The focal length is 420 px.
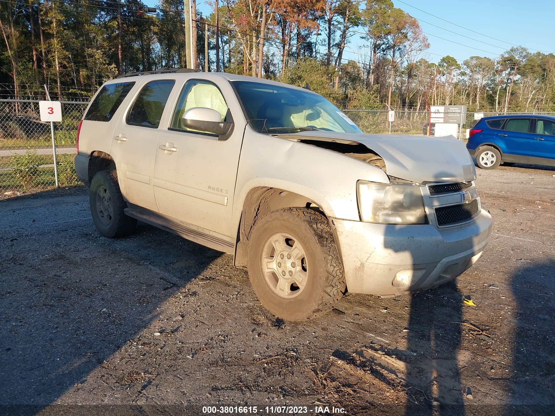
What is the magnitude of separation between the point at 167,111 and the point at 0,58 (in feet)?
118

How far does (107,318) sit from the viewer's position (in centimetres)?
339

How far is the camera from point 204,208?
12.9 feet

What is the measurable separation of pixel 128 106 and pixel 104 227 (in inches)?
62.8

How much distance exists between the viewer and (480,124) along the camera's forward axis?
14703mm

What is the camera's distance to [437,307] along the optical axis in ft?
12.4

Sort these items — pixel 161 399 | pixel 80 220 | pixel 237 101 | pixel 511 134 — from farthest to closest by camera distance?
1. pixel 511 134
2. pixel 80 220
3. pixel 237 101
4. pixel 161 399

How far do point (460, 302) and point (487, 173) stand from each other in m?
10.9

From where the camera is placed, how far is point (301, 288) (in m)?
3.18

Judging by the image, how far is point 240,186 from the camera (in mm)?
3582

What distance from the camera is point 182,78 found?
4.46 metres

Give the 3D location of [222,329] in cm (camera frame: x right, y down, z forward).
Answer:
(-43, 95, 328)

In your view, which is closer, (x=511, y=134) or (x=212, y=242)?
(x=212, y=242)

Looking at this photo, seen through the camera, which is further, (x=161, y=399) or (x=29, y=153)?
(x=29, y=153)

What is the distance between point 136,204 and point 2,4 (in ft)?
118

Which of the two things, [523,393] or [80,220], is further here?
[80,220]

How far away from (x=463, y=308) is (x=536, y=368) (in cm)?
95

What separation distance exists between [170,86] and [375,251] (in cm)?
301

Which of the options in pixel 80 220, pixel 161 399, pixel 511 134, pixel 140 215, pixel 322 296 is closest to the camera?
pixel 161 399

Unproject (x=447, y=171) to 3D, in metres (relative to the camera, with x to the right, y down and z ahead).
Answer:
(1.29, -0.27, 3.19)

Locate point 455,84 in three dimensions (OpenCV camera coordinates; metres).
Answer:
(29.78, -20.79, 70.56)

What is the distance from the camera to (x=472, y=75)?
69375 millimetres

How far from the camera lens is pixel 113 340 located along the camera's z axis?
121 inches
